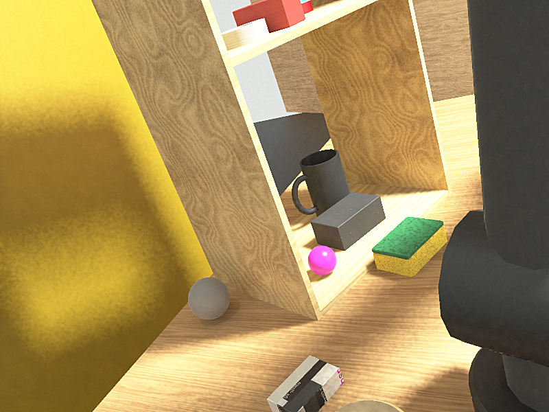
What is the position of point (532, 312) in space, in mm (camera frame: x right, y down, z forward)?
(164, 67, 316)

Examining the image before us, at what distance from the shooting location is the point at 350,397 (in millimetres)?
486

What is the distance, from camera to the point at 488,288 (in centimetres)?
33.7

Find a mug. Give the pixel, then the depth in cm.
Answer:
(321, 181), 78.9 cm

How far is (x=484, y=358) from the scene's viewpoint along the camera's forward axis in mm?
430

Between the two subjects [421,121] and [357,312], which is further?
[421,121]

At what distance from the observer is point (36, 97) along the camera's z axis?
956 mm

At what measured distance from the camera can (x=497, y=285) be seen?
0.334 metres

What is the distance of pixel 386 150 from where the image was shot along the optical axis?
828mm

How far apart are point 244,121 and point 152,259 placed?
0.746 meters

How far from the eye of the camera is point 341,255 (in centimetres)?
71.1

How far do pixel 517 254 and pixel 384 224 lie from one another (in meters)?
0.426

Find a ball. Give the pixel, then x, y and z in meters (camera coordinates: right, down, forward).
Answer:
[208,298], at (-0.086, 0.122, 0.656)

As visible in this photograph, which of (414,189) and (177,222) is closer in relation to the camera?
(414,189)

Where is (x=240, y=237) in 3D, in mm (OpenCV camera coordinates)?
(-44, 41, 642)

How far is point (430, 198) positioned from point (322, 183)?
0.555 feet

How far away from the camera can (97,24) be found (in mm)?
1098

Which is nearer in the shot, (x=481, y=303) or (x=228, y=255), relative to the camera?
(x=481, y=303)

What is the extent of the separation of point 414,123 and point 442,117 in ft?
1.276
